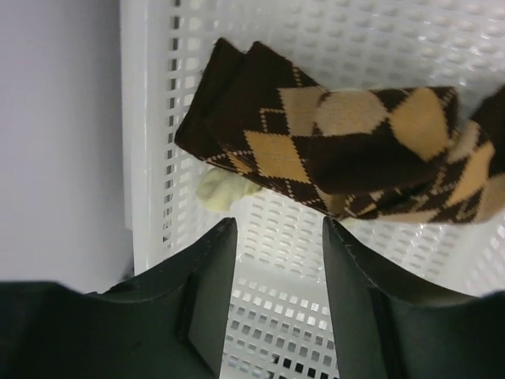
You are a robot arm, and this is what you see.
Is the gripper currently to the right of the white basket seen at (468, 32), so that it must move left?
no
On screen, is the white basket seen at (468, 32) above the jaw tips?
yes
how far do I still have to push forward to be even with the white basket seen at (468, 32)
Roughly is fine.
12 centimetres
